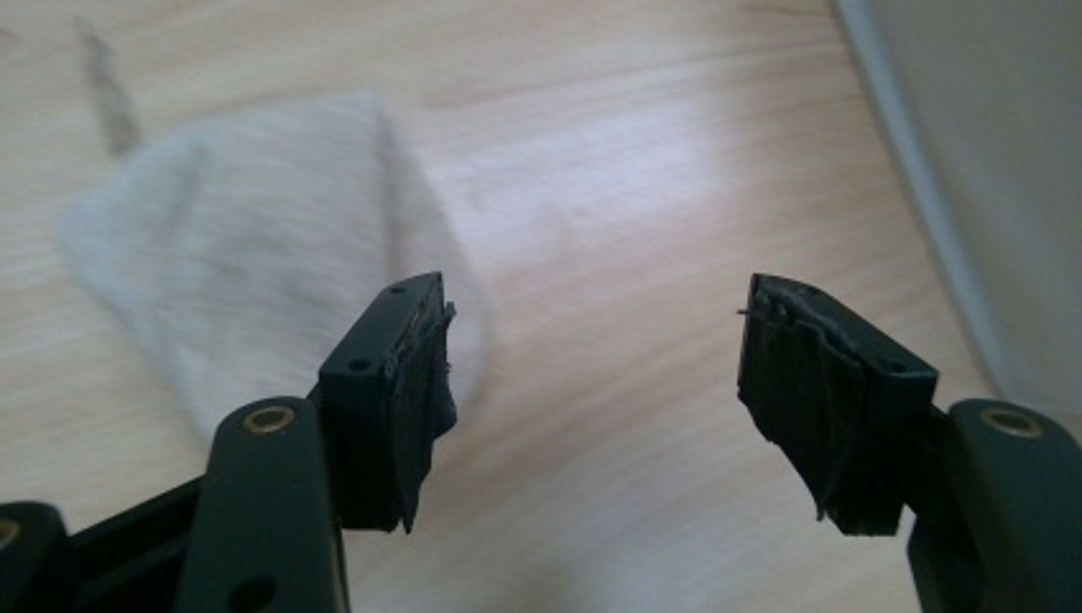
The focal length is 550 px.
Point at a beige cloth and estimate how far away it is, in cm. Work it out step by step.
Location: (256, 220)
Endpoints: (151, 356), (437, 208)
Size in pixels = sqrt((437 - 151)^2 + (356 - 208)^2) = 322 px
True size: about 9.2 cm
Depth = focal length * true size / size in pixels = 550 * 9.2 / 322 = 15.7 cm
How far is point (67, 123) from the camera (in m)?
0.16
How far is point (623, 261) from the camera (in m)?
0.18
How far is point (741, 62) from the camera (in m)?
0.19
